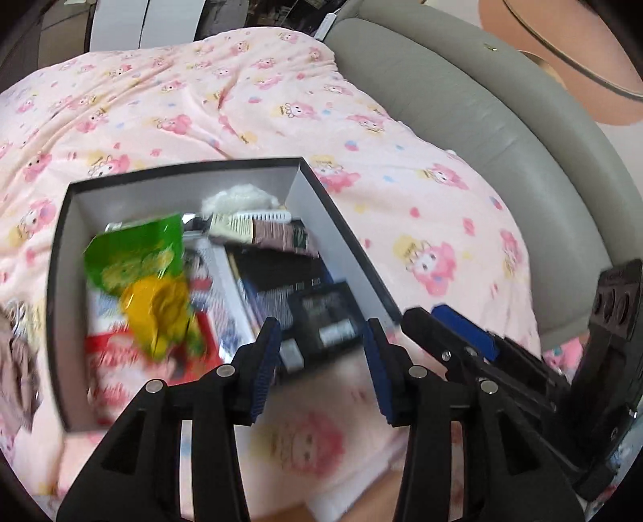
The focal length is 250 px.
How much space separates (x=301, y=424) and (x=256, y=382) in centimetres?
17.8

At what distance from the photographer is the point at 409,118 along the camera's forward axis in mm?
625

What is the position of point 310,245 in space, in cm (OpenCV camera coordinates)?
(-1.0, -2.2, 29.0)

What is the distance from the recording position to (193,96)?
413 mm

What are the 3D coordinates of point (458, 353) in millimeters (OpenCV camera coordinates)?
(70, 44, 104)

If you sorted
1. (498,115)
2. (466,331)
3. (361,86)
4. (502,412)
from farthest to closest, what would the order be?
(361,86)
(498,115)
(466,331)
(502,412)

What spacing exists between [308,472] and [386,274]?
26.1 centimetres

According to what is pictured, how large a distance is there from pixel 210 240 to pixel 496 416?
0.277 meters

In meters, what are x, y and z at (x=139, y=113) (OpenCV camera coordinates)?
(-0.371, -0.312, 0.338)

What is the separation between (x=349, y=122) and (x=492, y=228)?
0.360 m

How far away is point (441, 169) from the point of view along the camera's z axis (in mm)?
413

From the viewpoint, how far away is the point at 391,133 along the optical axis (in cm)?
48.0

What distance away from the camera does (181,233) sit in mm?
207

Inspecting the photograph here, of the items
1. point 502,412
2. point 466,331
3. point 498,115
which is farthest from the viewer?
point 498,115

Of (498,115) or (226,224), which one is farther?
(498,115)

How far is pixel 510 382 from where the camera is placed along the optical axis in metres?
0.079

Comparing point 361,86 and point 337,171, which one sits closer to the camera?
point 337,171

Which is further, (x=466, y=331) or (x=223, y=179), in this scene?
(x=223, y=179)

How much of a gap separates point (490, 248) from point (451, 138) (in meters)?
0.400

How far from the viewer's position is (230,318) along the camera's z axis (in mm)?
222

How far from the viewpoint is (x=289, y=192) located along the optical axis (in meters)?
0.330

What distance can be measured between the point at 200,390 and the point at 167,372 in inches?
5.78

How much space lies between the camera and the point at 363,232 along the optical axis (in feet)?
1.177
